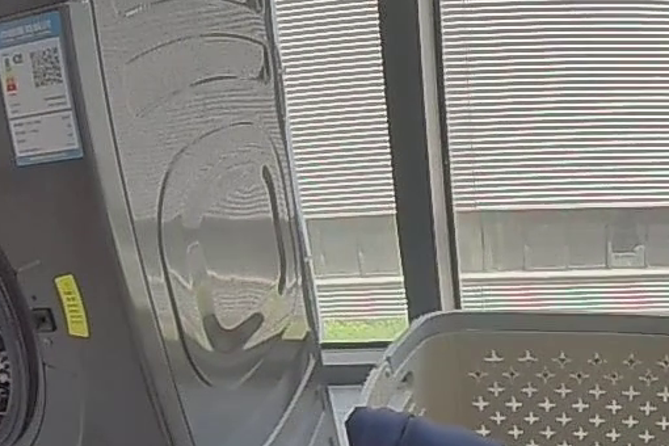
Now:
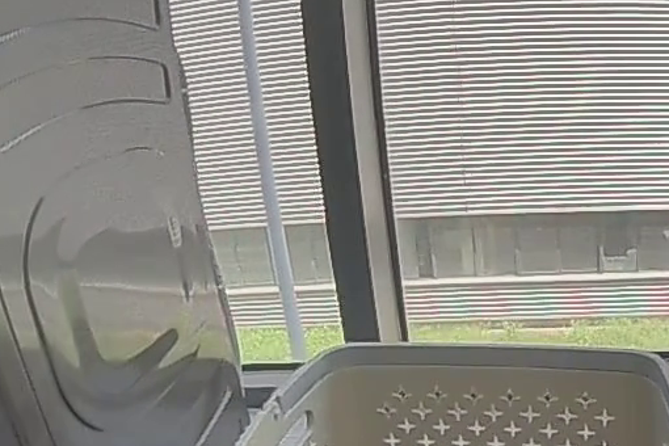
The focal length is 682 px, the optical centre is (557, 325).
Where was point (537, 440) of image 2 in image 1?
[619, 401]
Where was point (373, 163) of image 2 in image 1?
[438, 150]
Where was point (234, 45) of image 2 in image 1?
[302, 32]
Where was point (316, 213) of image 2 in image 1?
[379, 195]
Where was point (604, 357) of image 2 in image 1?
out of view
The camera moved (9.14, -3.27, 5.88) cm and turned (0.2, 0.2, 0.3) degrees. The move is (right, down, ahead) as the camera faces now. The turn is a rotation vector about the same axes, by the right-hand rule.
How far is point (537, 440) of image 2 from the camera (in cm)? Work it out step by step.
In image 1: (619, 401)
Lens distortion: small
With the camera's turn undone = (619, 401) rotated by (-0.2, -0.2, -0.3) degrees = (617, 403)
Parallax in x = 617 − 537 = 80 px
Pixels from centre = 617 − 557 = 60 px
Depth = (focal length × move right − pixels from centre × move ahead) / parallax = (682 × 9.14 − 60 × 5.88) / 80 = (6233.48 − 352.8) / 80 = 5880.68 / 80 = 73.5 cm
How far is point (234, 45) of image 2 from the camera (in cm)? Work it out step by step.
In image 1: (302, 32)
Lens distortion: too large to triangulate
Depth by eye ≈ 102.3 cm
